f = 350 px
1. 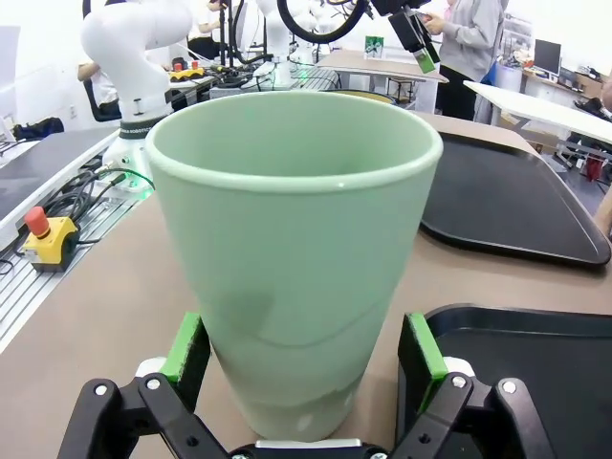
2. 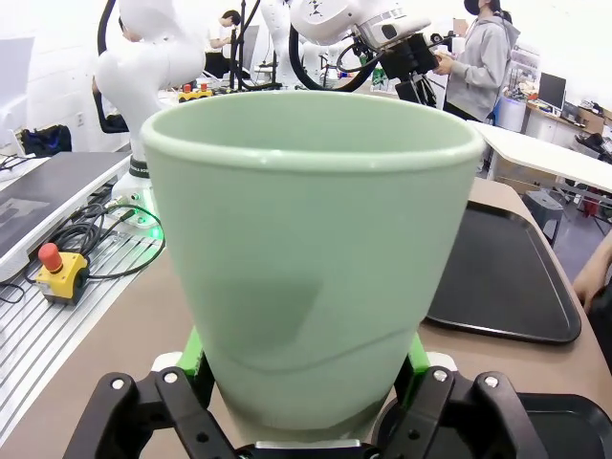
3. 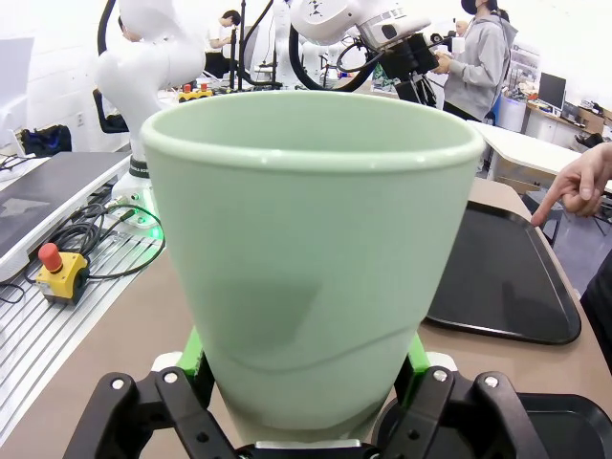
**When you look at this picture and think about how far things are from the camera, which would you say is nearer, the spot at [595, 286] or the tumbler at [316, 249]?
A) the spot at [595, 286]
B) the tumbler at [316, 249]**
B)

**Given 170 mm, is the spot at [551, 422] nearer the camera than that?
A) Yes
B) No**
B)

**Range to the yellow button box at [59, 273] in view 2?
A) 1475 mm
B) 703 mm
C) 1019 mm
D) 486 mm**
D)

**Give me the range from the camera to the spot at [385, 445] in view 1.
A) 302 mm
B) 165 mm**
B)

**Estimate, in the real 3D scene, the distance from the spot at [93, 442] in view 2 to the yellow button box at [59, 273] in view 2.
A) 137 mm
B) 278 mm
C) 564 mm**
C)

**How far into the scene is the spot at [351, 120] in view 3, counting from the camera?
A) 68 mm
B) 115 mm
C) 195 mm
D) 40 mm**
B)

